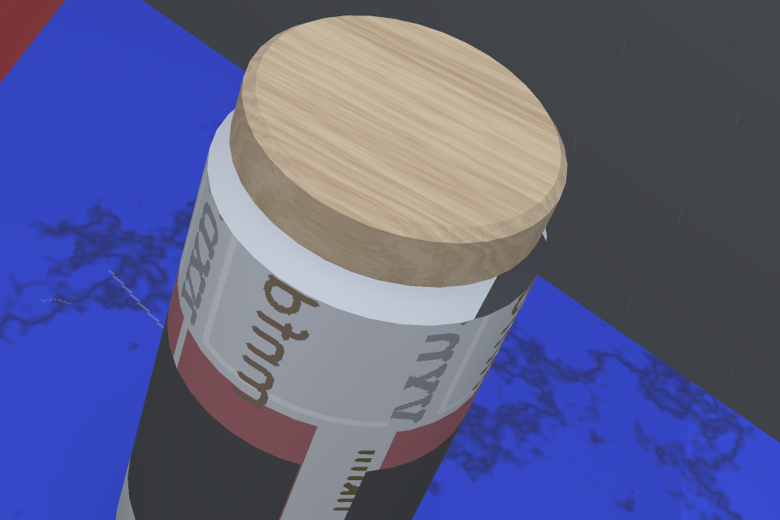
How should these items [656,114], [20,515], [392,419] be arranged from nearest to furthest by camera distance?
[392,419], [20,515], [656,114]

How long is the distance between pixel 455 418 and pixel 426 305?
44mm

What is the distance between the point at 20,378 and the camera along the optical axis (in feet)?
1.200

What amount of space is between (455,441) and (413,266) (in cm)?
16.7

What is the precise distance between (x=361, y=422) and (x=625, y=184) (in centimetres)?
44.7

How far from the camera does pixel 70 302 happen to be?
389 millimetres

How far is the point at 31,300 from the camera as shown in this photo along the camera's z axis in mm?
386

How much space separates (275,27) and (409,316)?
54.7 centimetres

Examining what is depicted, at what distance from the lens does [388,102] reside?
0.251 metres

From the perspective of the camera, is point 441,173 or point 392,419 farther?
point 392,419

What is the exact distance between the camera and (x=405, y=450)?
272mm

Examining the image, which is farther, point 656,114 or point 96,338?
point 656,114

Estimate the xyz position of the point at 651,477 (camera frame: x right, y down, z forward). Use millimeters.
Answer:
(77, 64, 405)

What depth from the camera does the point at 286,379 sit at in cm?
25.4

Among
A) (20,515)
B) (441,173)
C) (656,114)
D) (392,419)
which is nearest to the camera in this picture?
(441,173)

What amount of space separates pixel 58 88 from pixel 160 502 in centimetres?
19.6

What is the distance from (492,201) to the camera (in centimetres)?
24.0

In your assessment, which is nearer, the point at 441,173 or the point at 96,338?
the point at 441,173

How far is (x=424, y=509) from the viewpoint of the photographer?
0.373 meters

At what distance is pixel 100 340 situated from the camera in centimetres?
38.3

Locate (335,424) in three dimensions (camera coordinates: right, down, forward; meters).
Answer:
(-0.010, 0.031, 0.260)

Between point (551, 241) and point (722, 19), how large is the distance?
162 mm

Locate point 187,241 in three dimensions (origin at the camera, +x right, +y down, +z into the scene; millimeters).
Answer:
(-40, -4, 271)
